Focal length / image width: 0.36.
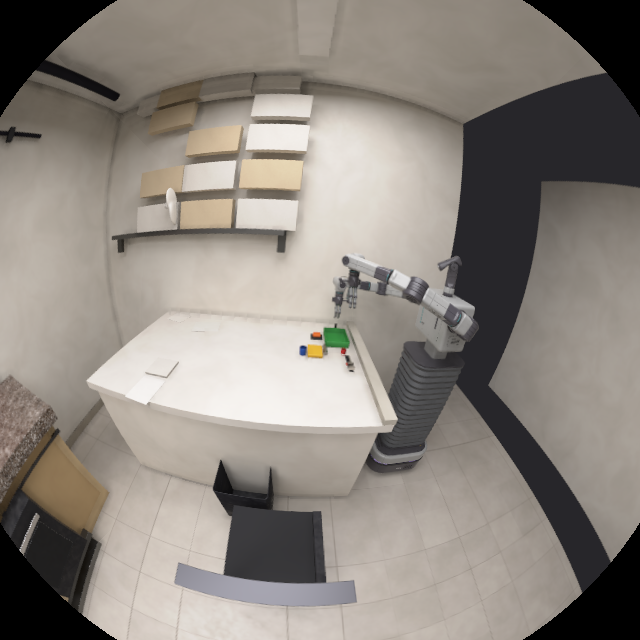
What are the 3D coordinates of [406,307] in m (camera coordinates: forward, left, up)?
(1.948, -0.776, 0.112)

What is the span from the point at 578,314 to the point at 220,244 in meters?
3.587

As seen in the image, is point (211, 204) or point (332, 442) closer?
point (332, 442)

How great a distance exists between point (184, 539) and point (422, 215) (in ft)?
9.667

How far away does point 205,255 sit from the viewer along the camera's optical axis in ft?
5.478

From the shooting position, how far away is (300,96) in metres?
1.104

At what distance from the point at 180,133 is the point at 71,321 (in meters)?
1.887

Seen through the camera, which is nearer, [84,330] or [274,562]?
[274,562]

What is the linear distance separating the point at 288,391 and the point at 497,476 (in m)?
2.110

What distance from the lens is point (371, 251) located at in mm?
1742

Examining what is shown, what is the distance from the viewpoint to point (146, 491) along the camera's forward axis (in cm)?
97.1

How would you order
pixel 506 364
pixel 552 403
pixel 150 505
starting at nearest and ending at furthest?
pixel 150 505 < pixel 552 403 < pixel 506 364

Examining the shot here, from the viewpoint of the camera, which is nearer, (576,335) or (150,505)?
(150,505)

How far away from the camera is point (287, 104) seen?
1.129 metres

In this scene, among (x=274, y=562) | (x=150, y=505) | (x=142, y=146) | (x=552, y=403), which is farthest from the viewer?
(x=552, y=403)

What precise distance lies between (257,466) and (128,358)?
105.2cm

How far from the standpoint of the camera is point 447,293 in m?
1.147

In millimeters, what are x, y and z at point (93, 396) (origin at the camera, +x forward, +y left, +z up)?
(1388, 2274, -768)

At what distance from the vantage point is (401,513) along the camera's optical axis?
3.760 feet

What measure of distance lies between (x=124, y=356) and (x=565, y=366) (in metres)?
3.969

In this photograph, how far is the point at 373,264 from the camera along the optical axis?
103.0 cm

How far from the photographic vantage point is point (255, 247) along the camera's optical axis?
1.680 meters

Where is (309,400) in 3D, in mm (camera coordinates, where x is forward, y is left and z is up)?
(1069, 51, -394)
